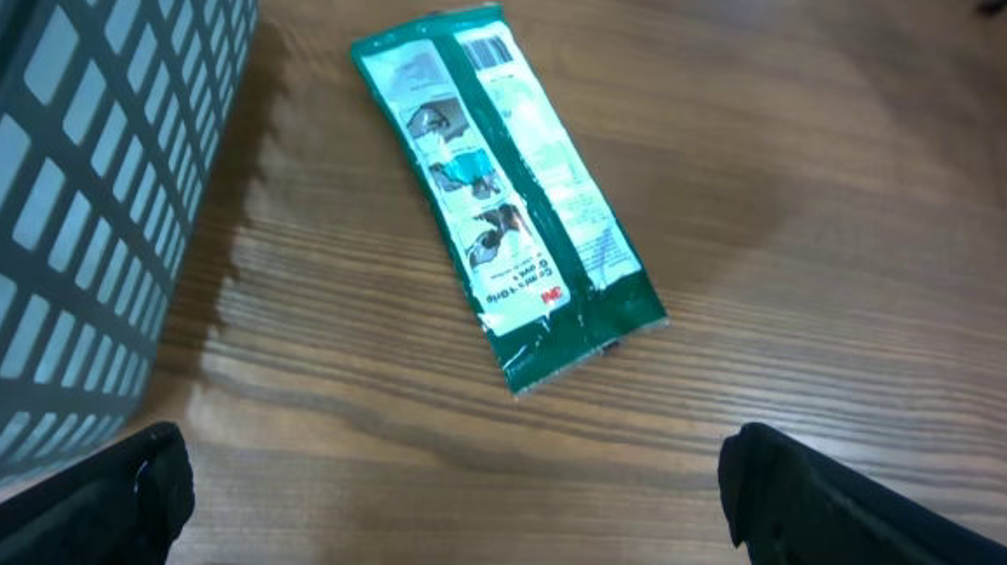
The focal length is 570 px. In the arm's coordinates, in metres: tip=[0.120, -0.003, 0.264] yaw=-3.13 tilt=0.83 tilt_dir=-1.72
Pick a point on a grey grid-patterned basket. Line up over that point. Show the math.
Grey grid-patterned basket: at (51, 233)
Spot straight below the gripper: (385, 460)
Offset right in the picture ~ -0.126 m
Offset up in the picture ~ 0.070 m
Picture right, in the arm's axes = (cos(yaw), sin(yaw)) = (cos(-3.13), sin(-3.13)) = (-1.000, -0.012)
Picture up, in the arm's axes = (-sin(yaw), cos(yaw)) = (0.012, -1.000)
Move = offset right * picture right + offset up * picture up = -0.126 * (-1.000, -0.012) + 0.070 * (0.012, -1.000) = (0.127, -0.068) m
New position = tip + move = (0.120, -0.003) + (0.127, -0.068) = (0.247, -0.071) m
Distance to move = sqrt(0.127**2 + (-0.068)**2) = 0.144 m
Lined up already (within 0.02 m)? 0.144 >= 0.02, so no
